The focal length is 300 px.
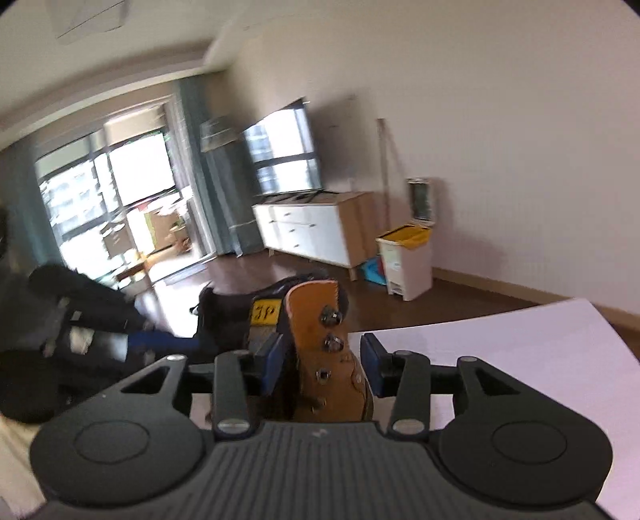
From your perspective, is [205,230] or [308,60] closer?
[308,60]

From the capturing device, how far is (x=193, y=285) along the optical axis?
2.99 metres

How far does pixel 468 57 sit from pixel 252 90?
2337 millimetres

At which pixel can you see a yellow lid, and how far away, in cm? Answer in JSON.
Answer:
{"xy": [411, 235], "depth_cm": 167.4}

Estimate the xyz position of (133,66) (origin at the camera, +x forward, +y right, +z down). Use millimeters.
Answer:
(2142, -2010, -2218)

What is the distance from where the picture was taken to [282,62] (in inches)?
84.07

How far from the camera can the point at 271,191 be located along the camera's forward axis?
2.91 m

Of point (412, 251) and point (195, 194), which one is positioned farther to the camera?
point (195, 194)

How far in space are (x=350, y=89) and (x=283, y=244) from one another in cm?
151.8

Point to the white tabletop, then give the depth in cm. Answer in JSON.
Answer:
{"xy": [520, 360], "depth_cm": 30.0}

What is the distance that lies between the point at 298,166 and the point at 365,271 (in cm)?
103.1

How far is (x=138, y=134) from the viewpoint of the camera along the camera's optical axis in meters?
3.77

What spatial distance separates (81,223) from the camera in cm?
275.5

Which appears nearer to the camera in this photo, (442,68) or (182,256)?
(442,68)

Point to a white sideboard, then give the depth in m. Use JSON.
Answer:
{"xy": [304, 228], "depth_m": 2.346}

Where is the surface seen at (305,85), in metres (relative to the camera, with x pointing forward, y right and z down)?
(2.069, -0.120, -1.513)

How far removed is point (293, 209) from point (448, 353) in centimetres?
213.0

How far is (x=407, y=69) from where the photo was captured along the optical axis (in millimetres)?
1354

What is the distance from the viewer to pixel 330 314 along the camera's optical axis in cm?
19.7

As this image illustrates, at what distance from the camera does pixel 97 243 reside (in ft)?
9.58
